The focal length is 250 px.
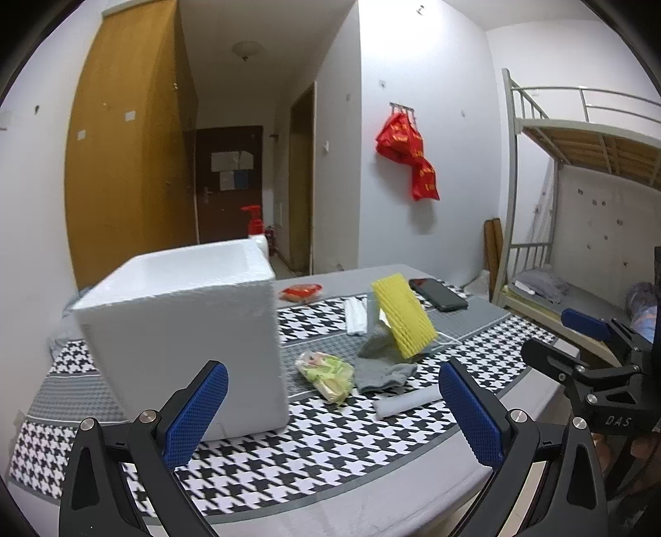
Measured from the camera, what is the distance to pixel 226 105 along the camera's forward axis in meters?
2.866

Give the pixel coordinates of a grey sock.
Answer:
[381,367]

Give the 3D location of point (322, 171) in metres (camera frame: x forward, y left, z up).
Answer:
(1.885, 0.080, 0.924)

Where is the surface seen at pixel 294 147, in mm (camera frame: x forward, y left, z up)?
(2543, 430, 1583)

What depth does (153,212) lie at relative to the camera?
4.166 ft

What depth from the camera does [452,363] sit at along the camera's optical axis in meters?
0.099

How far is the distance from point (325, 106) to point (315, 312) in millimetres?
1905

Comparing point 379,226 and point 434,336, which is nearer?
point 434,336

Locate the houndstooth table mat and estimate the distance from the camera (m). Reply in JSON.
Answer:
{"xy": [330, 438], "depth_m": 0.221}

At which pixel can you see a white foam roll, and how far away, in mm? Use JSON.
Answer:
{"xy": [407, 403], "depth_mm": 252}

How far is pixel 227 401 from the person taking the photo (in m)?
0.200

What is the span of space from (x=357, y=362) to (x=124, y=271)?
308mm

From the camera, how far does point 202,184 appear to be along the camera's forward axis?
3.188 meters

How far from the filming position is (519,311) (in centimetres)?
120.2

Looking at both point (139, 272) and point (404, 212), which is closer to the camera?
point (139, 272)

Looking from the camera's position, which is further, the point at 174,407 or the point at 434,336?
the point at 434,336

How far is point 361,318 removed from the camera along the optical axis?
43.8cm

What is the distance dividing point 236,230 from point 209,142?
1464 mm

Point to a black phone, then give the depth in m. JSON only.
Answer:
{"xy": [440, 294], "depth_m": 0.528}

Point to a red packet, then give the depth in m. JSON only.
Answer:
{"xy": [301, 292], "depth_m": 0.513}

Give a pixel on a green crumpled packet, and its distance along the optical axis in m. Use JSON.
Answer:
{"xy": [326, 371], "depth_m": 0.279}

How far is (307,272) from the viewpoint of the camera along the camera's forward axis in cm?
292.1

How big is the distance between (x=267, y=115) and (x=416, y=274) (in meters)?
3.800
